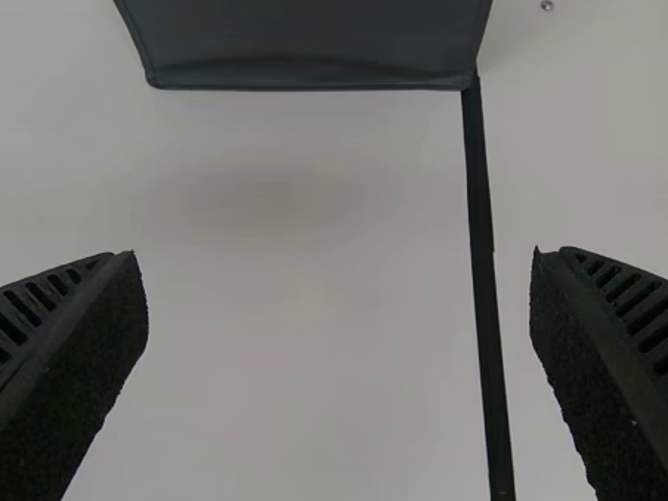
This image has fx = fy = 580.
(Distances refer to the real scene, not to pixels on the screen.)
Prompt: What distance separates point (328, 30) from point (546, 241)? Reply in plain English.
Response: About 245 millimeters apart.

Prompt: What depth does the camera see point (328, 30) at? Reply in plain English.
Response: The depth is 458 millimeters.

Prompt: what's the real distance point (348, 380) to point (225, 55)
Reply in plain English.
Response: It's about 288 millimeters.

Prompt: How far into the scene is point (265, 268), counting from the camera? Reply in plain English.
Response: Maybe 461 millimeters.

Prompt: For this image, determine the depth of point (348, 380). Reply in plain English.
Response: Around 425 millimeters.

